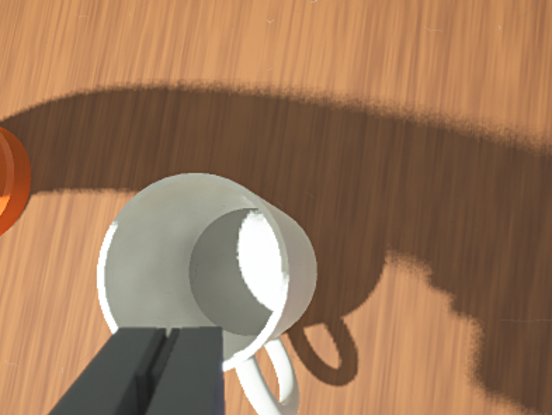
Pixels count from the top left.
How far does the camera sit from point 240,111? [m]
0.320 m

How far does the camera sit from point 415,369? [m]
0.281 m

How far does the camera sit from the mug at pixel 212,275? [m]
0.306 m

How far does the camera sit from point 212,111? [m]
0.324 m

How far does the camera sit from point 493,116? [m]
0.289 m

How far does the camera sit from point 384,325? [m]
0.287 m

